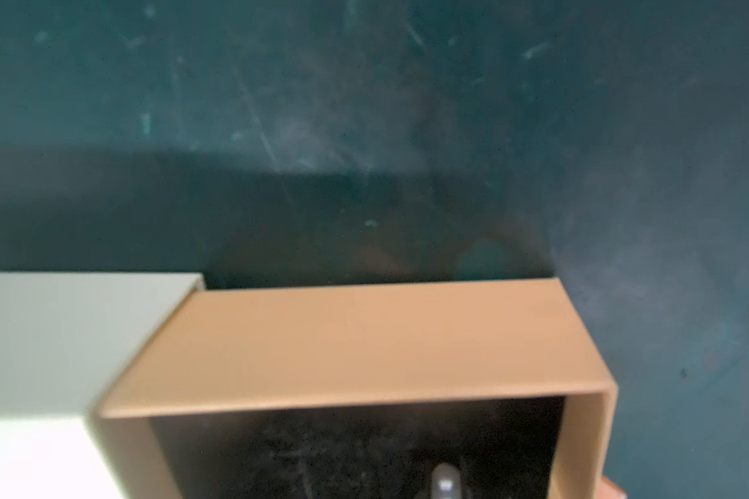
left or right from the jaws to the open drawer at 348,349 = left
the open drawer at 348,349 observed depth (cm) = 7
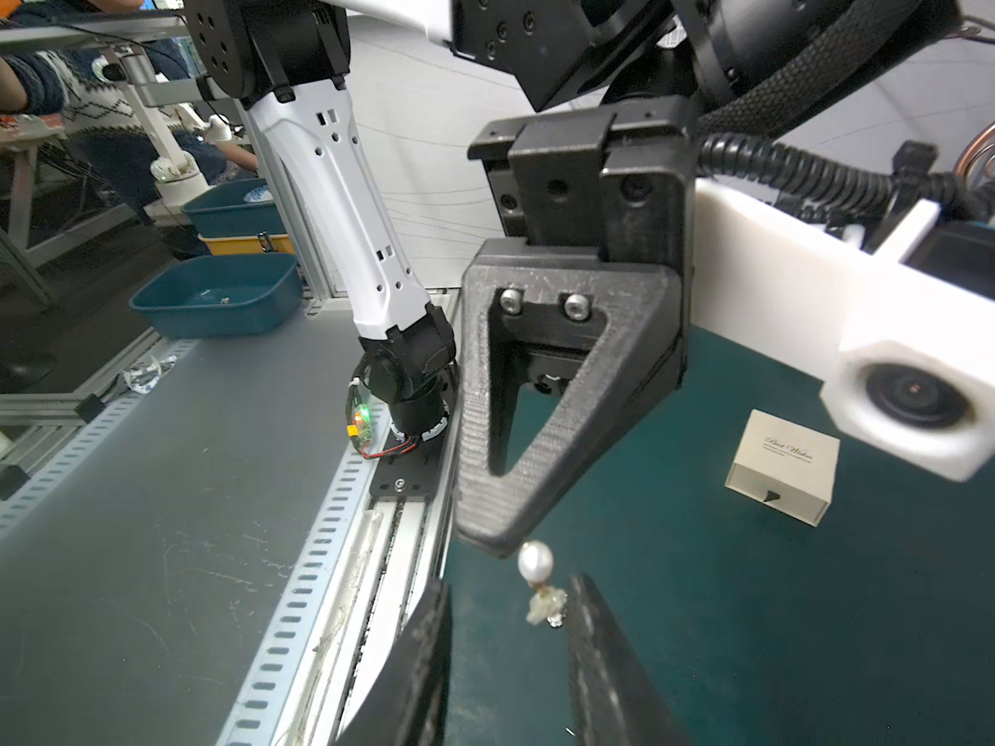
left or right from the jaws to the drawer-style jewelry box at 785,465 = right
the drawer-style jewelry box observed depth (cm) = 41
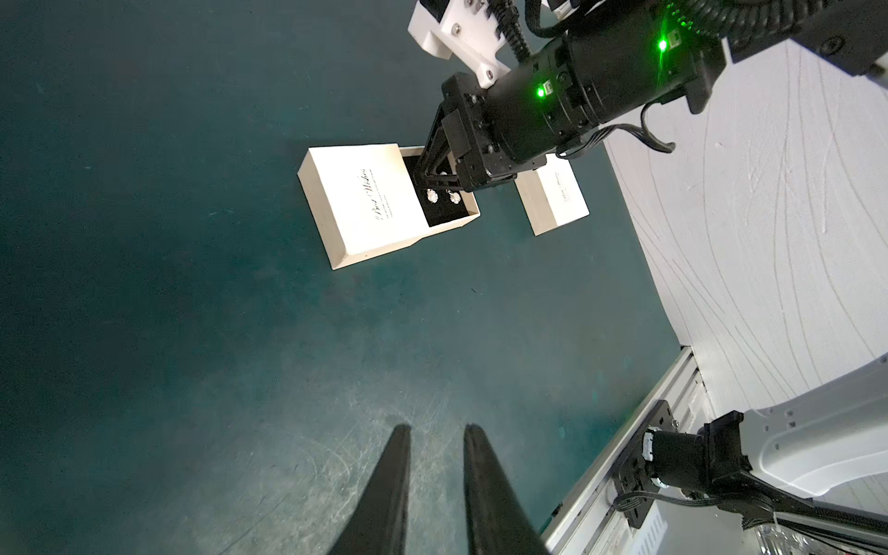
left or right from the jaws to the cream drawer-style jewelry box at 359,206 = left
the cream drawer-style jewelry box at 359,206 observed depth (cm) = 23
